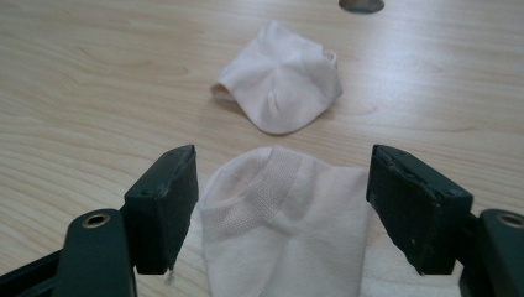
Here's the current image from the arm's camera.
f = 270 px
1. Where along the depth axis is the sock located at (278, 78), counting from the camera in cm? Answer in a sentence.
The sock located at (278, 78) sits 20.1 centimeters from the camera.
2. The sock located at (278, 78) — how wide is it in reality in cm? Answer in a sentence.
The sock located at (278, 78) has a width of 8.3 centimeters.
